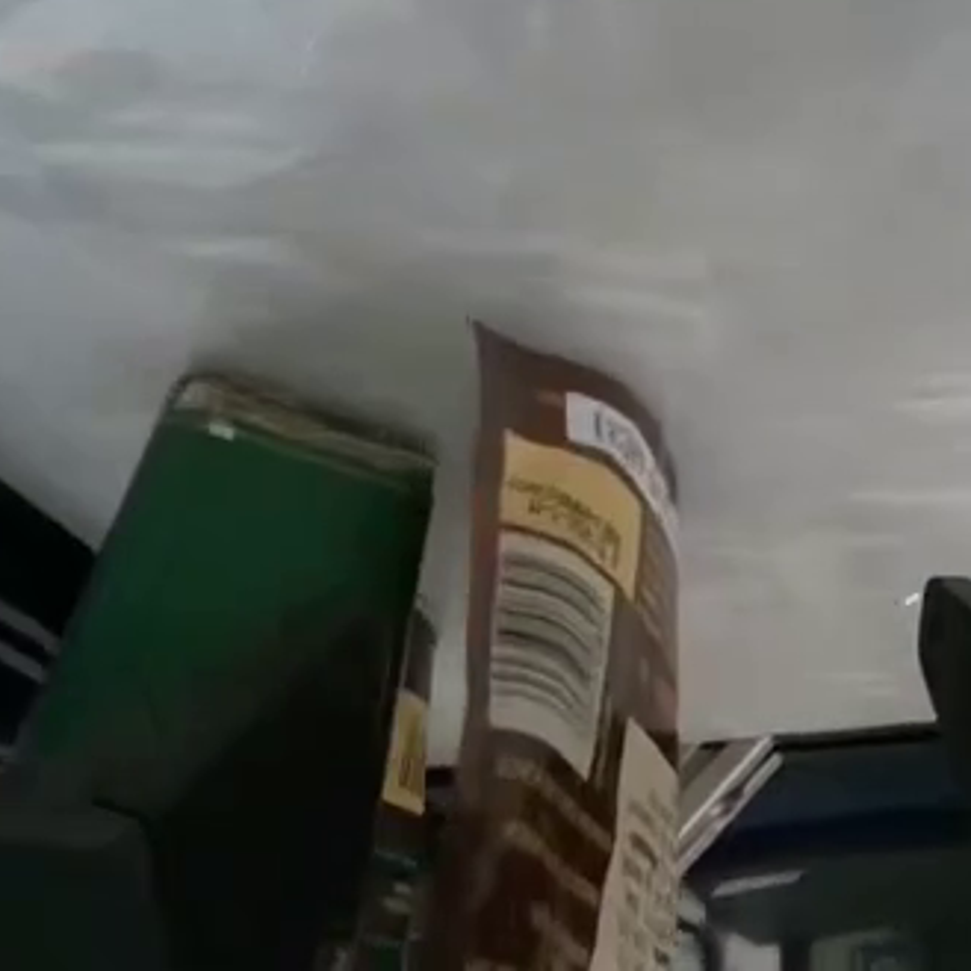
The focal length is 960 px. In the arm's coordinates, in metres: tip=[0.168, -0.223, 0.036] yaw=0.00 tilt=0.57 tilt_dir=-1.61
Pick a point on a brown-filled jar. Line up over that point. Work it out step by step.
Brown-filled jar: at (565, 680)
Going straight down, the gripper lands at: (650, 308)
Error right in the picture: about -0.011 m
Error up in the picture: about 0.000 m
Picture right, in the arm's axes = (cos(yaw), sin(yaw)) = (cos(0.00), sin(0.00)) = (1.000, 0.000)
Picture up, in the arm's axes = (-sin(yaw), cos(yaw)) = (0.000, 1.000)
Move = error right * picture right + error up * picture up = -0.011 * (1.000, 0.000) + 0.000 * (0.000, 1.000) = (-0.011, 0.000) m
Goal = tip + move = (0.168, -0.223) + (-0.011, 0.000) = (0.157, -0.223) m
Length of the move = sqrt((-0.011)^2 + 0.000^2) = 0.011 m
Already lined up (within 0.02 m)? 0.011 < 0.02, so yes
